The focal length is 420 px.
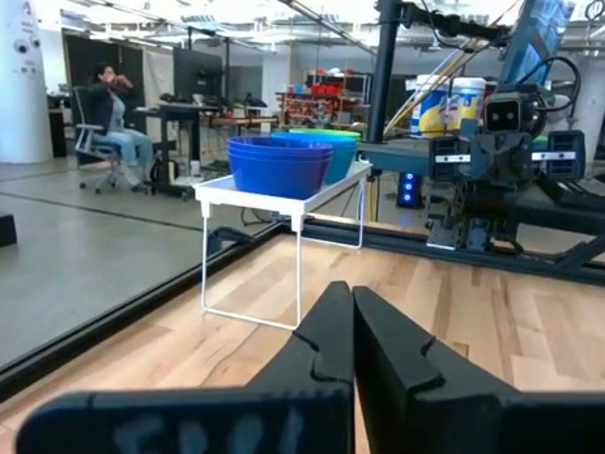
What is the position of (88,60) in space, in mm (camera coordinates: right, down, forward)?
(-2242, -1740, 4492)

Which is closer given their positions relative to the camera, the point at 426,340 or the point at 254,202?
the point at 426,340

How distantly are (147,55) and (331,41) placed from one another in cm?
204.9

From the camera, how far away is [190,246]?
2.785 metres

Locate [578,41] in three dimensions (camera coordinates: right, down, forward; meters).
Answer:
(2.850, -1.918, 4.238)

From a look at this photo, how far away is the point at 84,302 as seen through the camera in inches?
83.54

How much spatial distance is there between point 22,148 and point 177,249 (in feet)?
10.317

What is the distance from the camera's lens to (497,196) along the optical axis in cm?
71.7

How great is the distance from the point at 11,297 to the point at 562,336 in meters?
2.461

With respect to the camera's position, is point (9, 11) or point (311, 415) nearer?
point (311, 415)

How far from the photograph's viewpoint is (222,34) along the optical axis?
15.795ft

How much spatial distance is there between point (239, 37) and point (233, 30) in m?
0.109

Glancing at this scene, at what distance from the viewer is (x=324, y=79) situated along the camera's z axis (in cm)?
462.3

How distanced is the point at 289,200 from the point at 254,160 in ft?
0.191

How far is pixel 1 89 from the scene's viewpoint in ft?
14.654

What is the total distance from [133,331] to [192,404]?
43.6cm

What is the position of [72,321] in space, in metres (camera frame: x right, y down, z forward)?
(-1.048, 0.430, 1.956)

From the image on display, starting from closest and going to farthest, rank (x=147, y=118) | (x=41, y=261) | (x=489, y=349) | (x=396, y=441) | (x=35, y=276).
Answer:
(x=396, y=441)
(x=489, y=349)
(x=35, y=276)
(x=41, y=261)
(x=147, y=118)

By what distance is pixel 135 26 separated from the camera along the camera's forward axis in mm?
4920

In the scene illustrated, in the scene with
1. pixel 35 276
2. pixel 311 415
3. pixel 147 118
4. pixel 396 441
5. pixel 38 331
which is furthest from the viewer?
pixel 147 118

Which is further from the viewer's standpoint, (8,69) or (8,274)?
(8,69)

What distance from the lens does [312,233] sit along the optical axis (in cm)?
71.1

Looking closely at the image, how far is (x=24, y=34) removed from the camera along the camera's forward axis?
14.483 feet
